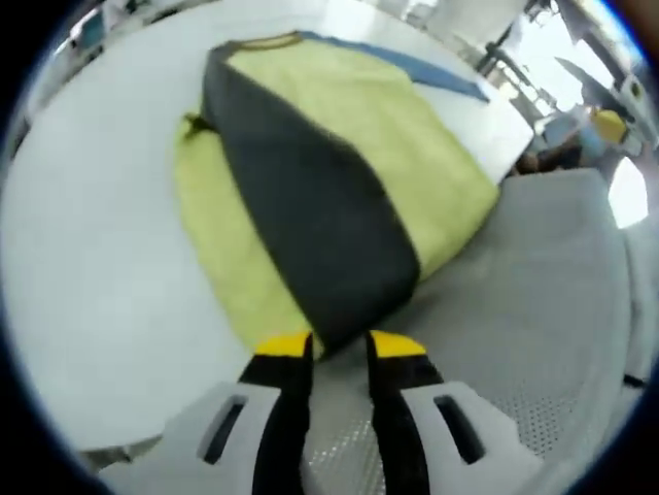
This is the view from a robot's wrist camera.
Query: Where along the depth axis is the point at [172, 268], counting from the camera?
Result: 4.6 inches
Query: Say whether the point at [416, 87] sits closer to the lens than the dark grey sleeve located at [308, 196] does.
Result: no
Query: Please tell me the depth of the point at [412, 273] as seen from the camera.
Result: 6.1 inches
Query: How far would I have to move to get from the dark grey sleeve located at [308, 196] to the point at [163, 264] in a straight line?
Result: 4.6 inches
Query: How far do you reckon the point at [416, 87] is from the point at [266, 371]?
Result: 15.0 inches
